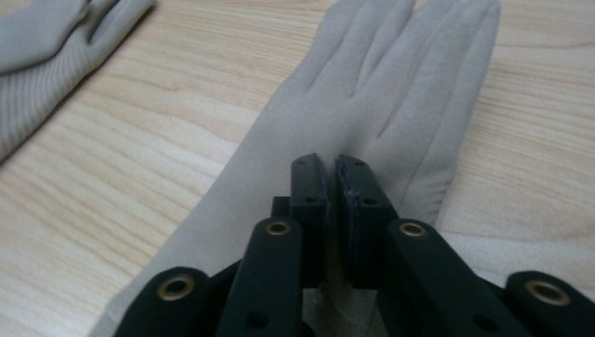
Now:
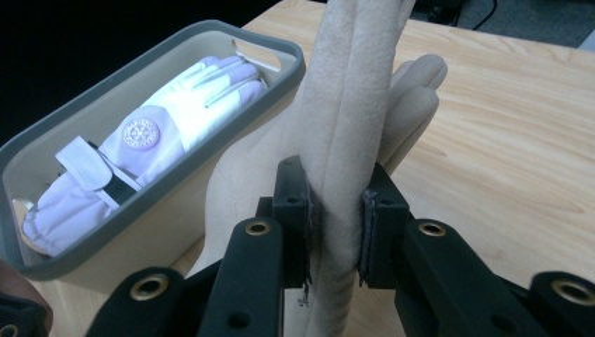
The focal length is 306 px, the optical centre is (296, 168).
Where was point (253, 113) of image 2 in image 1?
out of view
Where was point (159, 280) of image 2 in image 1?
on the gripper
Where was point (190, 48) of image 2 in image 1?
out of view
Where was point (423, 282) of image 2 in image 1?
on the gripper
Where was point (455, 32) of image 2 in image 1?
out of view
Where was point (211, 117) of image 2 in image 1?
out of view
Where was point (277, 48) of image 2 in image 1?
out of view
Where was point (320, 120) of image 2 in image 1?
moved
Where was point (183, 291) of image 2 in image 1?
on the gripper
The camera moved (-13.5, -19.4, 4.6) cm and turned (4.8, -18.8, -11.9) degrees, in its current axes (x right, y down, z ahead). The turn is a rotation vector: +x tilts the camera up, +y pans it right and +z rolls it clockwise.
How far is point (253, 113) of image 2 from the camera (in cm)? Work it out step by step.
Match in image 1: out of view, so can't triangulate
Depth by eye ≈ 23.7 cm
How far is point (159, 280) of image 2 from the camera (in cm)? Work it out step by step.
Match in image 1: it moves with the camera, so can't triangulate
Depth by eye ≈ 5.8 cm
